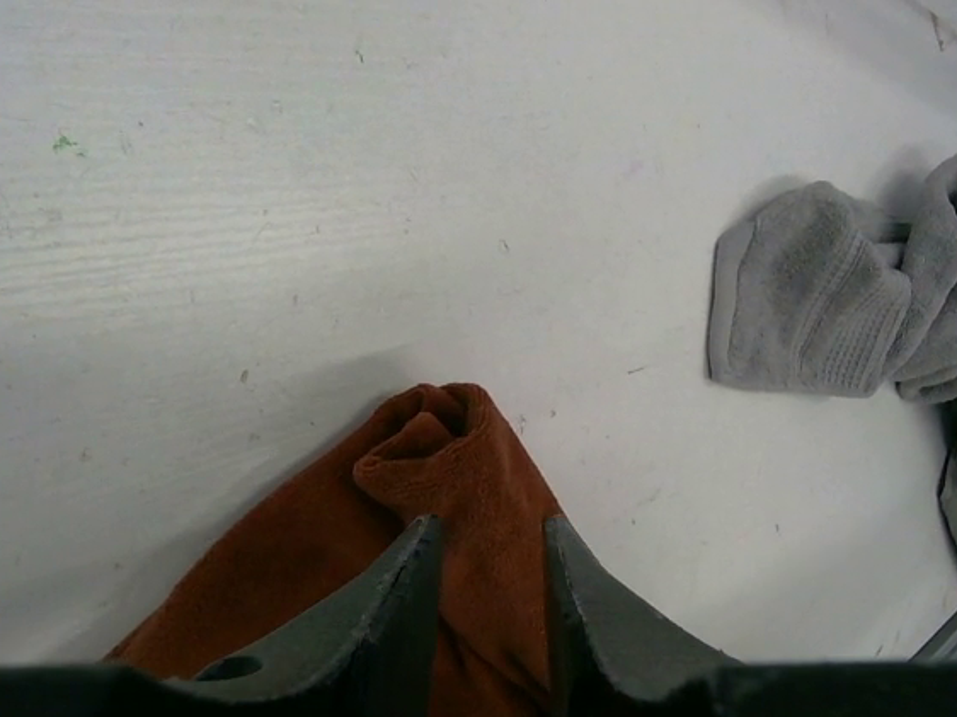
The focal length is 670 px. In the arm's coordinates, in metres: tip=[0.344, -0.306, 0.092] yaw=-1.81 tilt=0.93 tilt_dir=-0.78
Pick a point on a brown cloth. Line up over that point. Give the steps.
Brown cloth: at (438, 452)
Where the gripper would land: (390, 484)
Offset right in the picture ~ 0.013 m
Offset up in the picture ~ 0.008 m
Picture right, in the arm's axes = (cos(yaw), sin(yaw)) = (cos(-1.81), sin(-1.81)) = (-0.237, -0.972)
Picture up, in the arm's axes = (-sin(yaw), cos(yaw)) = (0.972, -0.237)
Move = offset right * picture right + offset up * picture up = 0.013 * (-0.237, -0.972) + 0.008 * (0.972, -0.237) = (0.005, -0.015) m
New position = tip + move = (0.344, -0.306) + (0.005, -0.015) = (0.349, -0.321) m
Length of the move = sqrt(0.005**2 + (-0.015)**2) = 0.016 m
Lined up already (within 0.02 m)? 0.016 < 0.02, so yes
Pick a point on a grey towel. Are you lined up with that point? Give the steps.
Grey towel: at (838, 298)
Where the gripper would land: (390, 484)
Offset right in the picture ~ 0.238 m
Offset up in the picture ~ 0.067 m
Picture right, in the arm's axes = (cos(yaw), sin(yaw)) = (cos(-1.81), sin(-1.81)) = (-0.237, -0.972)
Picture up, in the arm's axes = (-sin(yaw), cos(yaw)) = (0.972, -0.237)
Move = offset right * picture right + offset up * picture up = 0.238 * (-0.237, -0.972) + 0.067 * (0.972, -0.237) = (0.009, -0.247) m
New position = tip + move = (0.344, -0.306) + (0.009, -0.247) = (0.353, -0.553) m
Length of the move = sqrt(0.009**2 + (-0.247)**2) = 0.247 m
Lined up (within 0.02 m)? 0.247 >= 0.02, so no
